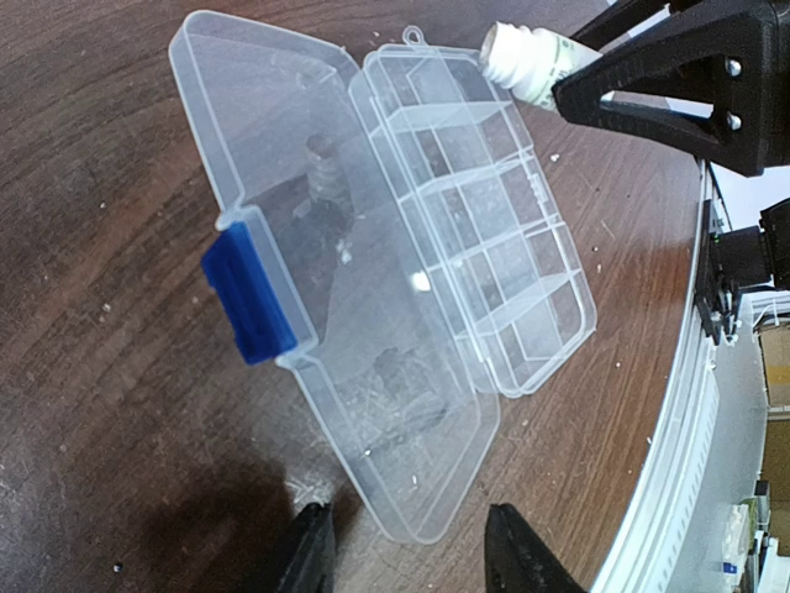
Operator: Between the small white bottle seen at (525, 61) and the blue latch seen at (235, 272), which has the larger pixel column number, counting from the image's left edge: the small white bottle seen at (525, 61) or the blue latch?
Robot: the small white bottle
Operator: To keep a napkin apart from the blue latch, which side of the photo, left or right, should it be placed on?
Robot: right
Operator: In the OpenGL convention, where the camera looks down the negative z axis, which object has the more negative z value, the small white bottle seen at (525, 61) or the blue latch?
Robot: the small white bottle
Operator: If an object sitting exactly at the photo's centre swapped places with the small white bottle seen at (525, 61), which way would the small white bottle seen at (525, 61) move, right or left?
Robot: left
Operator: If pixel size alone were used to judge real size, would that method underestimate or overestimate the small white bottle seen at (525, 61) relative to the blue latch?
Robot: underestimate
